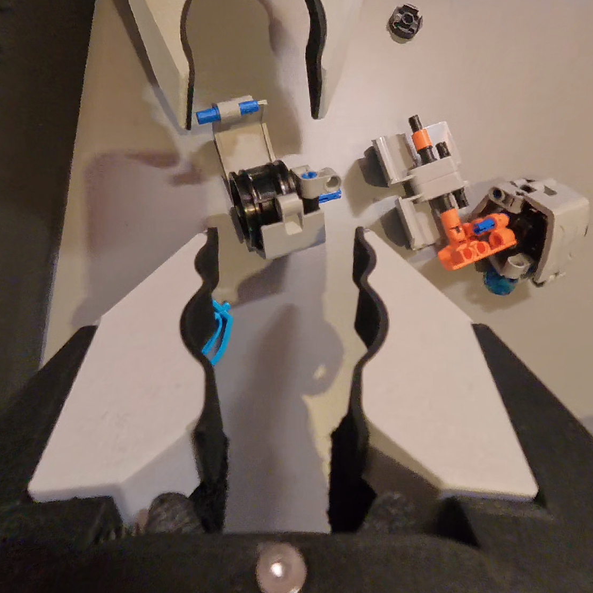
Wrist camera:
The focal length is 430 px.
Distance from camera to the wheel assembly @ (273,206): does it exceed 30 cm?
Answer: No
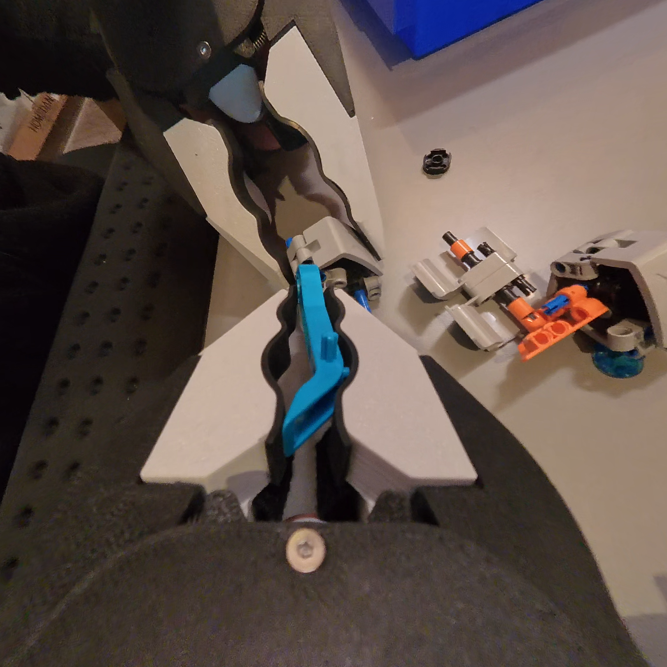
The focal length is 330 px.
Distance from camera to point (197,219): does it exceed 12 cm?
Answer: Yes
